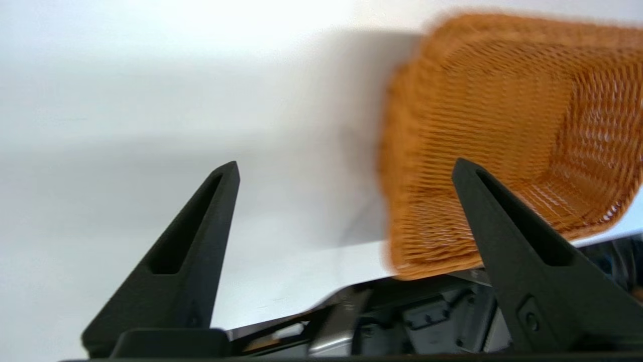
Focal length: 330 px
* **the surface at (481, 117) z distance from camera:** 32 cm
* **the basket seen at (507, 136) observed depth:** 34 cm
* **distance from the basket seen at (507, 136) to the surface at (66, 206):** 40 cm
